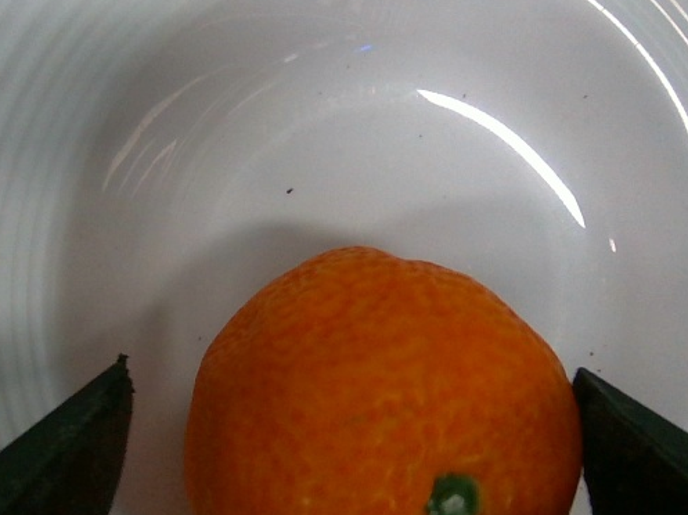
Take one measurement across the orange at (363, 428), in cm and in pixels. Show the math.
True size ≈ 6.5 cm
Edge pixels: (187, 428), (579, 428)
Size in pixels = 579 - 187 = 392 px
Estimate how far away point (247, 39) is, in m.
0.125
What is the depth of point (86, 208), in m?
0.113
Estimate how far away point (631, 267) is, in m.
0.152
